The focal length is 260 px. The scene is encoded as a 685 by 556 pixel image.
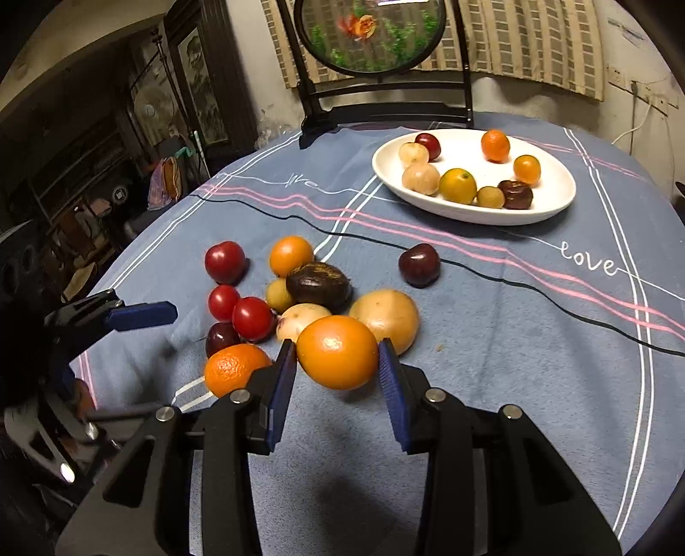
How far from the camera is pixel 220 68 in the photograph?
104.1 cm

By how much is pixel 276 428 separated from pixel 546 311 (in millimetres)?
180

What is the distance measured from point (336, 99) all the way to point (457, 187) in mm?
1214

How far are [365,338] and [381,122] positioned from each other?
549 millimetres

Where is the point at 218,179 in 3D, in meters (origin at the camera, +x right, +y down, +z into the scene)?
(-0.237, -0.195, 0.449)

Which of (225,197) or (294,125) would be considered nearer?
(225,197)

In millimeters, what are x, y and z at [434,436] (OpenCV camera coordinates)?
(27, 44, 61)

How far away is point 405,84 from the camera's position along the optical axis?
38.0 cm

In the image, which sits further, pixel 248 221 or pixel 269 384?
pixel 248 221

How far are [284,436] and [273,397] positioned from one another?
81 millimetres

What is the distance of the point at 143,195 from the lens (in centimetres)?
276.4

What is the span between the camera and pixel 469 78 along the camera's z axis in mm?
311

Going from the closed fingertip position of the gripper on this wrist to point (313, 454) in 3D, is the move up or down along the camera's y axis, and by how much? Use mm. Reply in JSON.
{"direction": "down", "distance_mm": 63}

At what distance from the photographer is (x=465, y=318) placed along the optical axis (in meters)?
0.16

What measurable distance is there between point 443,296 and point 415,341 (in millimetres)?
42

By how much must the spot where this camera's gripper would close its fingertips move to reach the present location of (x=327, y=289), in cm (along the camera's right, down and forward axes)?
(-0.9, -3.0, 4.7)

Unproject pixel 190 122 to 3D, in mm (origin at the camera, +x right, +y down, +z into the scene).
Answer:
(-1102, -1157, 1459)

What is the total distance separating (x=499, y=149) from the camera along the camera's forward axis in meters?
0.28

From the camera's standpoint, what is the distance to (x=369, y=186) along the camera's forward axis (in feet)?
1.00

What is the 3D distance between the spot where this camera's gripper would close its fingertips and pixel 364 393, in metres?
0.04

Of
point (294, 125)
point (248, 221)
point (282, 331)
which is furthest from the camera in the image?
point (294, 125)

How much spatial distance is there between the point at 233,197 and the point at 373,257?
10.84 inches

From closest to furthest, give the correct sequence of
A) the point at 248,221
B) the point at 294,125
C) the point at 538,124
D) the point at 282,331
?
the point at 282,331 → the point at 248,221 → the point at 538,124 → the point at 294,125

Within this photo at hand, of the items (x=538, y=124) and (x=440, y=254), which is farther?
(x=538, y=124)

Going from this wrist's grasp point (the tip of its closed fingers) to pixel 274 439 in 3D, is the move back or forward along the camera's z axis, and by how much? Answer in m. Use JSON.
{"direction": "back", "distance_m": 0.062}

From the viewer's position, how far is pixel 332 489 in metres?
0.11

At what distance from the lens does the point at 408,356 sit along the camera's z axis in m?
0.16
